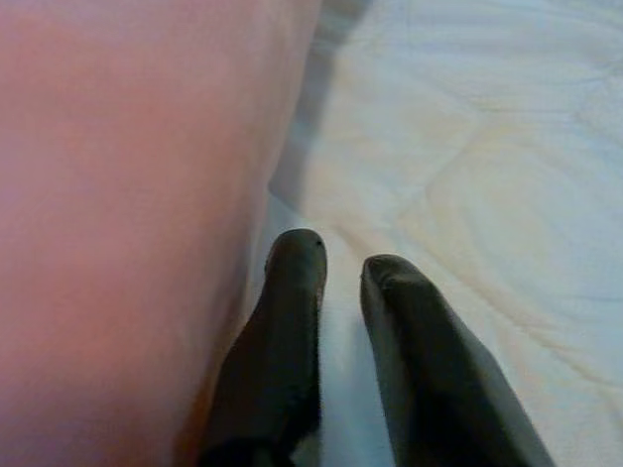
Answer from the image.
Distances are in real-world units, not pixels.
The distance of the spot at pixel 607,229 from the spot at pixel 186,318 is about 157 mm.
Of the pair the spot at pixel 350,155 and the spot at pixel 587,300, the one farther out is the spot at pixel 350,155.
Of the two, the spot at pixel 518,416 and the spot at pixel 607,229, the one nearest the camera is the spot at pixel 518,416.
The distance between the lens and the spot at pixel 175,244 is 75 mm.
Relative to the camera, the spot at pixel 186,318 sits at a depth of 71 mm.
